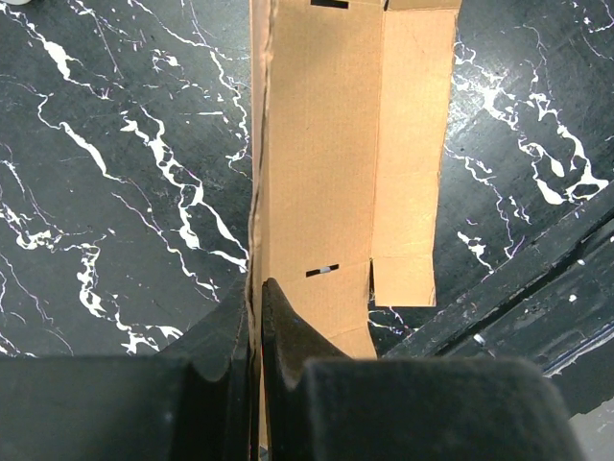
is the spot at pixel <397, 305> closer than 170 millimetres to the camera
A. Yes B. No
B
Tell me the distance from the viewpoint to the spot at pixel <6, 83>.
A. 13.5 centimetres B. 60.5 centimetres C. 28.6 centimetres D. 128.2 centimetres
C
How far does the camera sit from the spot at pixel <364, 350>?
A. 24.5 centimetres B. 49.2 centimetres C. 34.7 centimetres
C
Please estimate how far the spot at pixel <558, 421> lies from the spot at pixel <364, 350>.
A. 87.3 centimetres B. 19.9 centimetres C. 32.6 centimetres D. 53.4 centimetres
C
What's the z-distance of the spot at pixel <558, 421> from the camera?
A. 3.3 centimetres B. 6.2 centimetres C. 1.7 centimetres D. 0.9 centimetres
A
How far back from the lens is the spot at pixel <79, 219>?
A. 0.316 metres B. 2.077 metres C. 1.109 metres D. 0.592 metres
A
